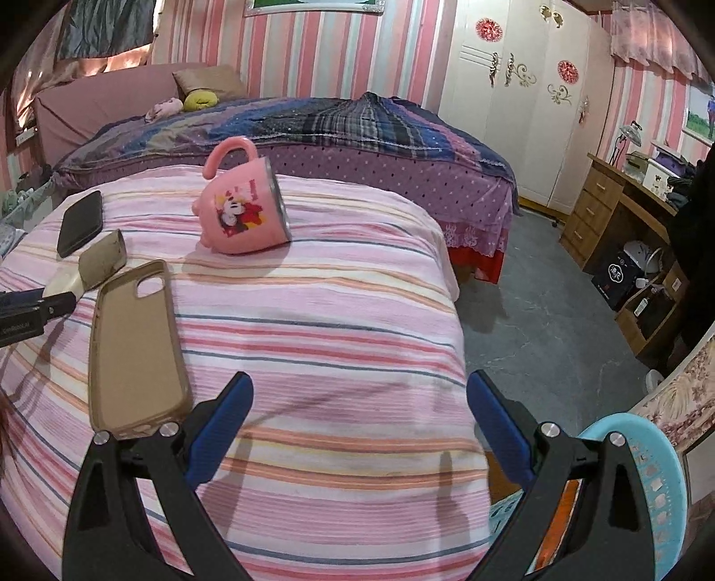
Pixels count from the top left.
**How much distance separates the camera from point (x=519, y=356)?
a. 0.807 metres
b. 1.653 metres**
a.

**Find the distance between point (x=161, y=343) and the camera.
a. 0.143 metres
b. 0.285 metres**
a.

**Which is the more distant of point (x=263, y=67) and point (x=267, y=434)?
a. point (x=267, y=434)
b. point (x=263, y=67)**
b.

**Estimate the real-world distance between point (x=267, y=434) and point (x=161, y=343).
a. 0.309 metres
b. 0.170 metres
c. 0.094 metres
d. 0.563 metres**
c.

**Depth reading at point (x=431, y=386)?
a. 0.610 metres
b. 0.299 metres
c. 0.147 metres
d. 0.072 metres**
c.

**Which object lies further away from the lens, point (x=584, y=219) or point (x=222, y=365)?
a. point (x=222, y=365)
b. point (x=584, y=219)**
b.

